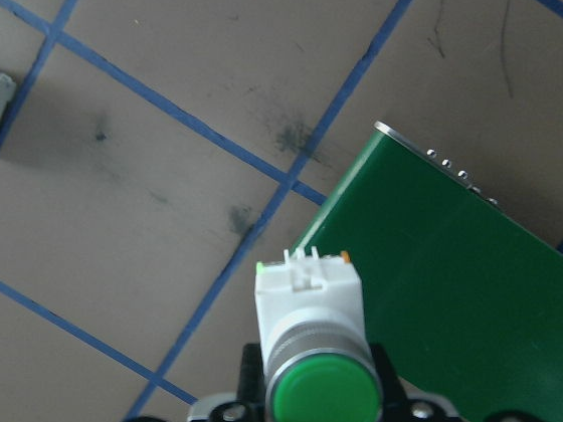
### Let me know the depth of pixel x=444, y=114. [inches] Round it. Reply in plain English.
Its depth is about 16 inches.

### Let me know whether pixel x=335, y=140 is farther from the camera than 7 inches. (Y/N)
Y

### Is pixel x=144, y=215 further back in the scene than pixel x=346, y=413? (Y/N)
Y

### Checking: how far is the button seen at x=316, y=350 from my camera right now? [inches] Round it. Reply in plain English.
The button seen at x=316, y=350 sits about 4 inches away.

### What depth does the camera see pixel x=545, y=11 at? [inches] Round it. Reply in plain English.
Approximately 15 inches.

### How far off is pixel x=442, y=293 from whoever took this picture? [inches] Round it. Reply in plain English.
About 14 inches from the camera.

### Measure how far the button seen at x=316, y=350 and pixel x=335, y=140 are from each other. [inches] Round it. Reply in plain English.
approx 12 inches

